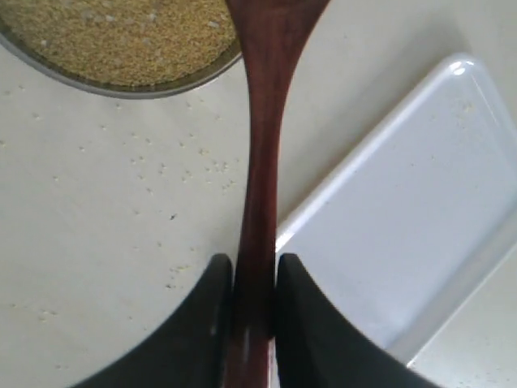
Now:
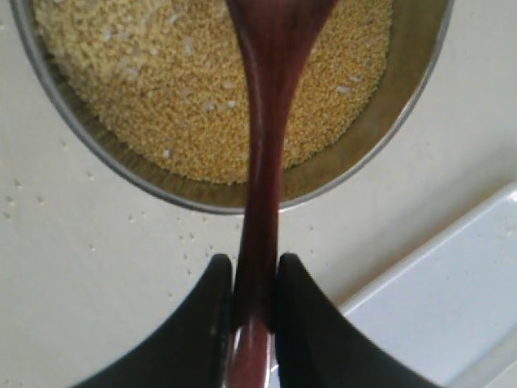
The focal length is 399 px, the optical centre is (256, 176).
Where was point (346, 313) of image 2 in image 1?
[312, 210]
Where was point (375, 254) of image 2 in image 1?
[326, 151]
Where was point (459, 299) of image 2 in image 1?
[434, 184]
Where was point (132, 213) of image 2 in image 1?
[81, 143]
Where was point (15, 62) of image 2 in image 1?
out of view
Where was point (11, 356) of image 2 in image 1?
[15, 282]
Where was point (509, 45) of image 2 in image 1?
out of view
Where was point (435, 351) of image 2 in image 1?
[426, 241]
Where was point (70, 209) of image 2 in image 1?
[27, 146]
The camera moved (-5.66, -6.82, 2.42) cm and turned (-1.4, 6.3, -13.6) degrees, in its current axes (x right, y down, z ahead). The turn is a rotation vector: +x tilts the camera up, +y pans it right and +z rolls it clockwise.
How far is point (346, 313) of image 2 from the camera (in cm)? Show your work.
In image 1: (312, 210)
Lens distortion: small
Without the rotation = (312, 210) rotated by (1.4, -6.3, 13.6) degrees = (260, 207)
Disparity in y = 207 − 313 = -106 px
Pixels from centre = 207 − 176 = 31 px
Depth = (focal length × move down − pixels from centre × move ahead) ÷ disparity = (399 × (-6.82) − 31 × 2.42) ÷ (-106) = (-2721.18 − 75.02) ÷ (-106) = -2796.2 ÷ (-106) = 26.4 cm
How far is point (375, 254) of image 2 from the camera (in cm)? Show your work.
In image 1: (326, 151)
Lens distortion: small
Without the rotation = (326, 151) rotated by (1.4, -6.3, 13.6) degrees = (287, 154)
Disparity in y = 154 − 254 = -100 px
Pixels from centre = 154 − 176 = -22 px
Depth = (focal length × move down − pixels from centre × move ahead) ÷ disparity = (399 × (-6.82) − (-22) × 2.42) ÷ (-100) = (-2721.18 − (-53.24)) ÷ (-100) = -2667.94 ÷ (-100) = 26.7 cm
